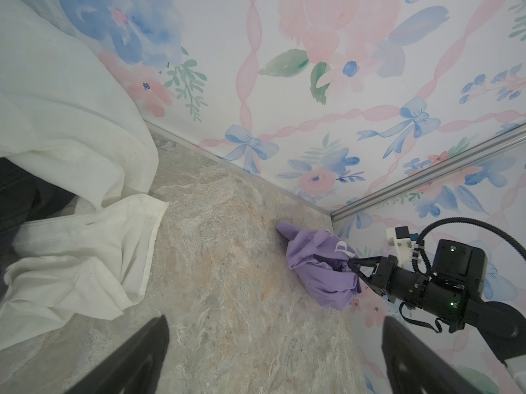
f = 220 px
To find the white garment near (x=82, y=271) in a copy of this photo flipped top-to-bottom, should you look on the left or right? left
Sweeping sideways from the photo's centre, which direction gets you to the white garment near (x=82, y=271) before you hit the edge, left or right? left
